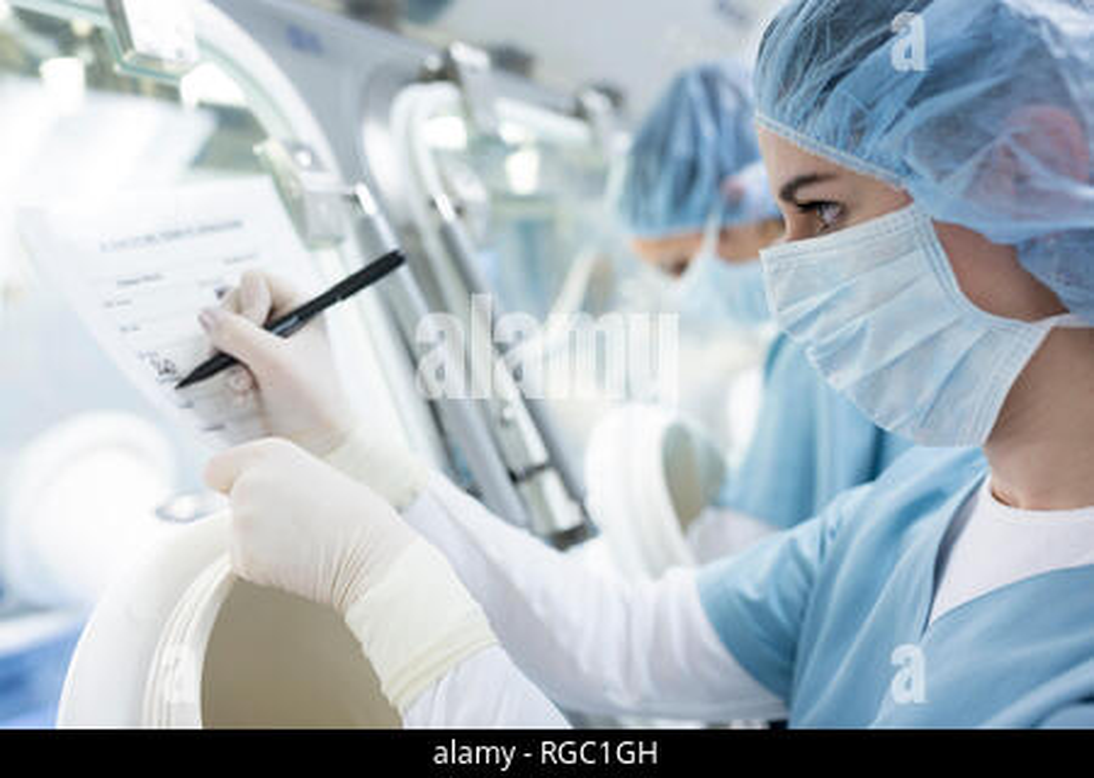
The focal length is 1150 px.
Relative to the camera, the white face mask at (900, 329) sits at a depth of 67.3 cm.
Relative to the camera, the black pen at (305, 312) sits at a depth of 70.5 cm.
Relative to the camera, the blue surgical cap at (696, 156) sits at a depth of 124.3 cm.
Relative to the camera, the spot at pixel (839, 324) sits at a depth of 69.6 cm.
Relative to the camera, the gown sleeve at (574, 633) sits at a depth of 80.2 cm.
